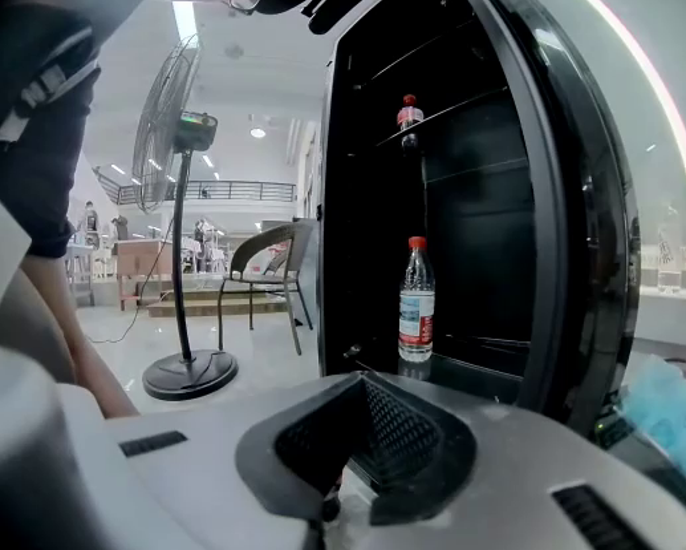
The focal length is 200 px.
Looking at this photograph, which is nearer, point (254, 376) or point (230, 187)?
point (254, 376)

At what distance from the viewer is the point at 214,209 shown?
253.78 inches

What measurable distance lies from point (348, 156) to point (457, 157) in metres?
0.29

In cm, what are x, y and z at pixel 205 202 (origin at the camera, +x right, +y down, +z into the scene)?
(-480.0, -248.7, 614.4)

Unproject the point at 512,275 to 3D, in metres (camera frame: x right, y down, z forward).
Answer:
(0.361, -0.001, 0.342)

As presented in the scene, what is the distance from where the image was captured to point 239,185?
21.794 feet

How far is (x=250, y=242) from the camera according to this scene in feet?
2.99

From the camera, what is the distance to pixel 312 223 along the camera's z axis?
4.937 ft

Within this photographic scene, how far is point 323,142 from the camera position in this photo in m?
0.37

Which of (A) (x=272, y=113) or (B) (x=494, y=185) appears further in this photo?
(A) (x=272, y=113)

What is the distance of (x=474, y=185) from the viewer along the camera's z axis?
39.8cm

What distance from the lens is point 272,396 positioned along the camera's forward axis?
0.279 feet

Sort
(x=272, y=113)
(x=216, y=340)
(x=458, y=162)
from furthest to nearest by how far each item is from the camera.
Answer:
1. (x=272, y=113)
2. (x=216, y=340)
3. (x=458, y=162)

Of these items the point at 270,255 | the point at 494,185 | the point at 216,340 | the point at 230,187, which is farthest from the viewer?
the point at 230,187

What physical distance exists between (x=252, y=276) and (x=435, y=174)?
98.1 centimetres

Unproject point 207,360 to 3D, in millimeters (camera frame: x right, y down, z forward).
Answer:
(-624, 382, 796)

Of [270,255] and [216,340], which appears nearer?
[216,340]

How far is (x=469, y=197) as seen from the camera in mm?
414

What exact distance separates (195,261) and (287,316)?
4.25 meters

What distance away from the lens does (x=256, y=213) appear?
707.3cm

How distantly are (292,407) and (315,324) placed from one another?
1.47 meters

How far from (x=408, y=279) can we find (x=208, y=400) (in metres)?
0.78

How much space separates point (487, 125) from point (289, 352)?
1.24 metres
